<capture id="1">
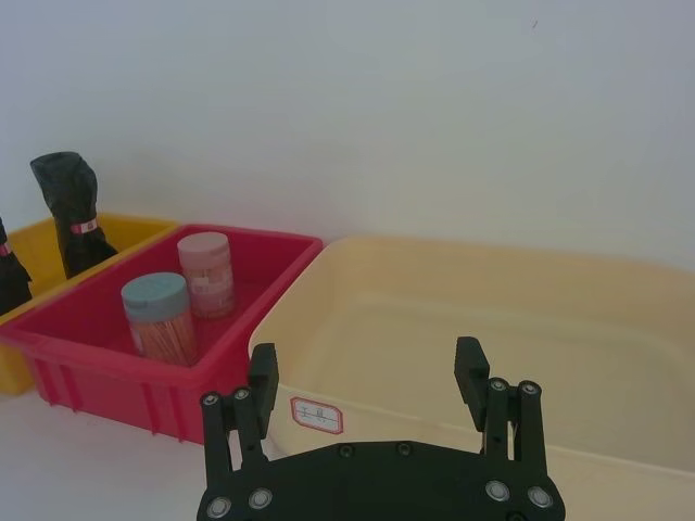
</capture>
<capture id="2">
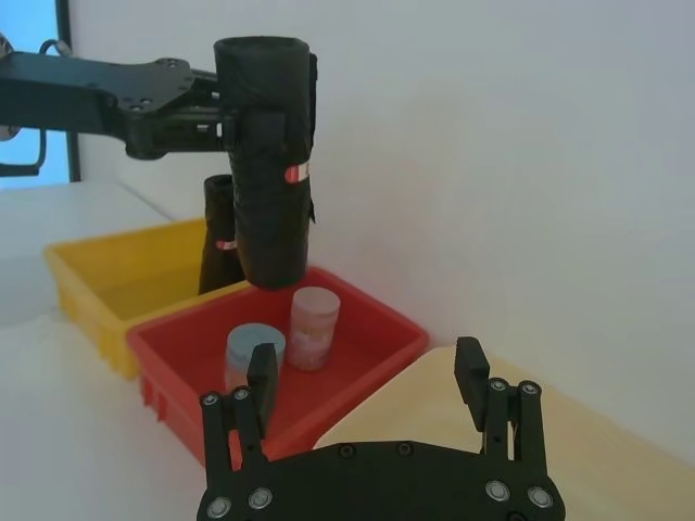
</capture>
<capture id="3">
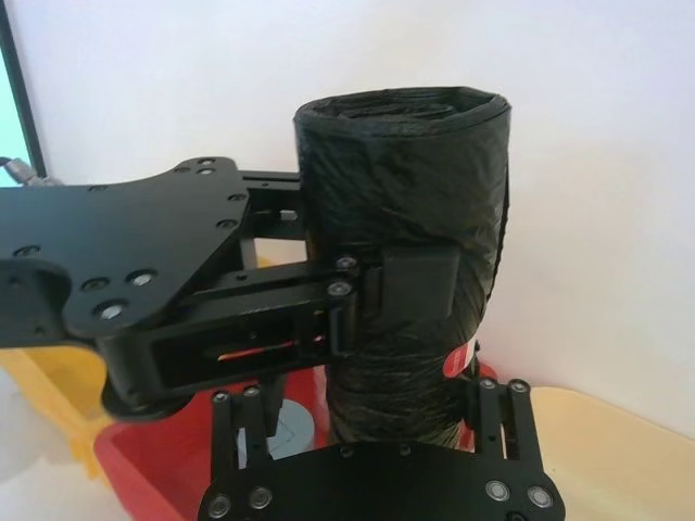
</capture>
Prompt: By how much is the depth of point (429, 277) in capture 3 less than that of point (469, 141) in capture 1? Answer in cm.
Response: 30.4 centimetres

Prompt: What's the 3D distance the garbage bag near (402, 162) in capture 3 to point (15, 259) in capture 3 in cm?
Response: 10.4 centimetres

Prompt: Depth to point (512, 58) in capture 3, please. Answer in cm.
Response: 27.4 centimetres

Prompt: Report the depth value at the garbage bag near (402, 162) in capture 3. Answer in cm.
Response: 8.4 centimetres

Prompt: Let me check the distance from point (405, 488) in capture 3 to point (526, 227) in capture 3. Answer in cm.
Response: 25.5 centimetres

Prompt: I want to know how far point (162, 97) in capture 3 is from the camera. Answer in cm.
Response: 50.5 centimetres

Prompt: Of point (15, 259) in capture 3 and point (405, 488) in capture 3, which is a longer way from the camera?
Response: point (15, 259) in capture 3

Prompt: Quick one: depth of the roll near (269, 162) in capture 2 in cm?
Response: 23.6 centimetres

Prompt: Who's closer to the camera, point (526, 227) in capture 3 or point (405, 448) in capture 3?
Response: point (405, 448) in capture 3

